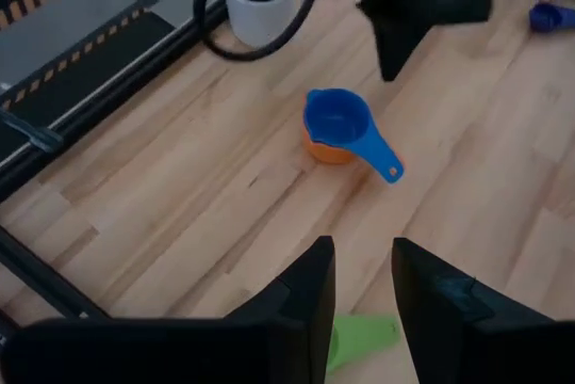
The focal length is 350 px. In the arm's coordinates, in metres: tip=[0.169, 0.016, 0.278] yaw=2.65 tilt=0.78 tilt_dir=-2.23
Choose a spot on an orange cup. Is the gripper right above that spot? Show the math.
Orange cup: at (329, 152)
Spot straight below the gripper: (303, 321)
Offset right in the image ≈ 0.021 m
Offset up in the image ≈ 0.193 m
Image right, in the arm's axes = (cos(yaw), sin(yaw)) = (cos(2.65), sin(2.65)) = (-0.882, 0.472)
Image up, in the arm's axes = (-sin(yaw), cos(yaw)) = (-0.472, -0.882)
Move = offset right × image right + offset up × image up = 0.021 × (-0.882, 0.472) + 0.193 × (-0.472, -0.882) = (-0.110, -0.160) m
Target = tip + move = (0.169, 0.016) + (-0.110, -0.160) = (0.059, -0.144) m
Length of the move = √((-0.110)² + (-0.160)²) = 0.194 m
Lined up (within 0.02 m)? 0.194 ≥ 0.02, so no
